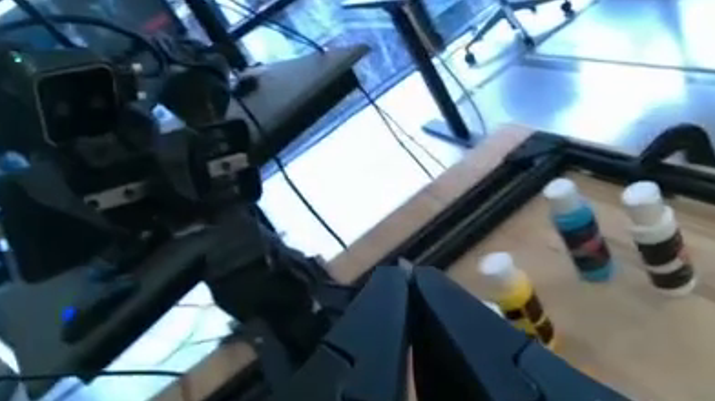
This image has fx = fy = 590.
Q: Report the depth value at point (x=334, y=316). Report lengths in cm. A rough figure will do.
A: 63 cm from the camera.
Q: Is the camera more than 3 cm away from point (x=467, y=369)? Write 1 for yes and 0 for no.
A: 1
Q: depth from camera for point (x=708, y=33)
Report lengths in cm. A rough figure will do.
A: Somewhere near 244 cm.
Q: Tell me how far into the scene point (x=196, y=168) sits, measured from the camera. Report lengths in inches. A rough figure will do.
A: Roughly 14 in from the viewpoint.
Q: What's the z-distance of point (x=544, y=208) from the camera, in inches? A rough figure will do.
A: Point (x=544, y=208) sits about 26 in away.
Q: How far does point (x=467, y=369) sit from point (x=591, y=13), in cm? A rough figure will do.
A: About 358 cm, straight-line.
